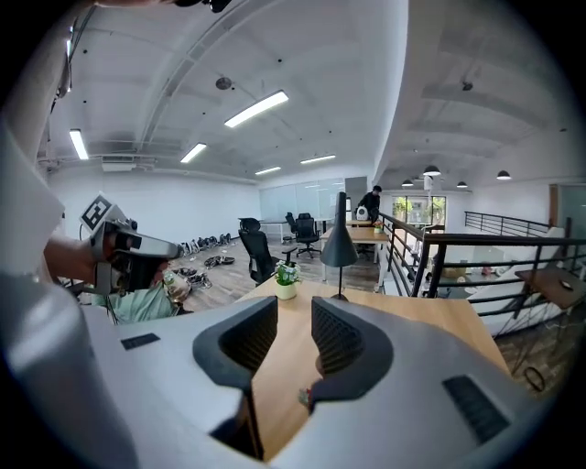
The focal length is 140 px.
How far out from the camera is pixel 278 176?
600.3 centimetres

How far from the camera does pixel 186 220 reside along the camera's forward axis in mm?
4037

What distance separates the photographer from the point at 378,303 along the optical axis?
55.6 cm

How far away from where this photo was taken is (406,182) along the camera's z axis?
4729mm

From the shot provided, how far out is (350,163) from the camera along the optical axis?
4.639 meters

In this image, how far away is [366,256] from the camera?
2967mm

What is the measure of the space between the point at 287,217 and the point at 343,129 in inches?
137.44

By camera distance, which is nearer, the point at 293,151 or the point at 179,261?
the point at 179,261

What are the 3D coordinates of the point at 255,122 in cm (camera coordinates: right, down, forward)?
(-103.6, -288.5, 301.2)

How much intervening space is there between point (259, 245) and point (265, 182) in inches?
217.46

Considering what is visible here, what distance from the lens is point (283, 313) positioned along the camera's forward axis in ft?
1.872

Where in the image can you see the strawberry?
(304, 396)

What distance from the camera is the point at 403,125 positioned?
107.8 cm

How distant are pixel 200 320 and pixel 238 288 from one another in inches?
95.45

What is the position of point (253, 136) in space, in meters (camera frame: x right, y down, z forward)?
(-1.291, -2.972, 3.747)

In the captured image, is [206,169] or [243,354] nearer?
[243,354]

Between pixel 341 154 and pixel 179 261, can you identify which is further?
pixel 341 154

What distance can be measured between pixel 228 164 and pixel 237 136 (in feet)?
5.655
